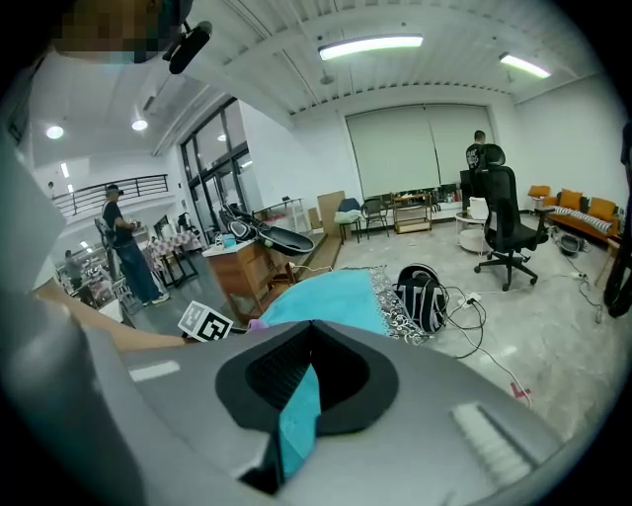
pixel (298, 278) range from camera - 1.78 m.
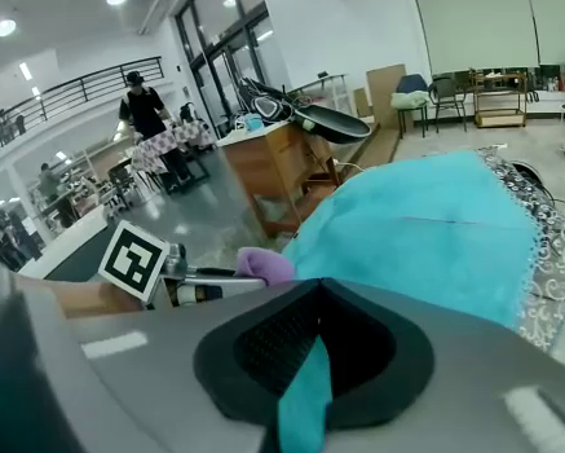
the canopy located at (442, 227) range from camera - 0.23 m.
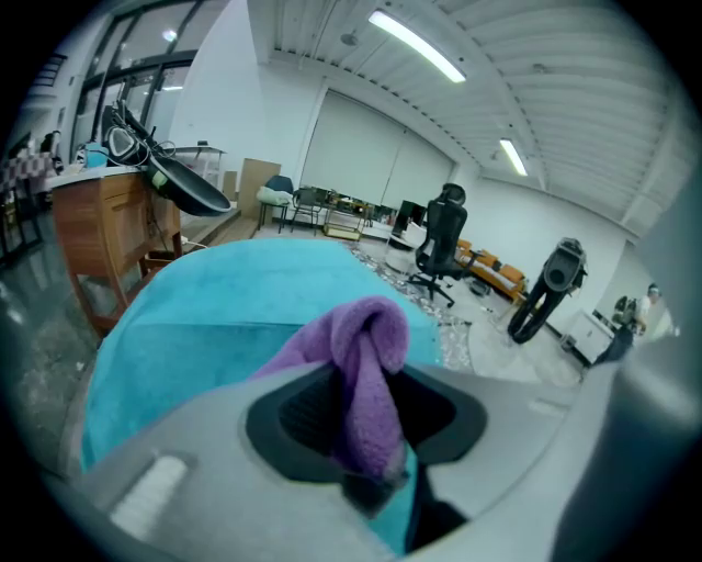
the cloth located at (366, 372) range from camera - 0.08 m.
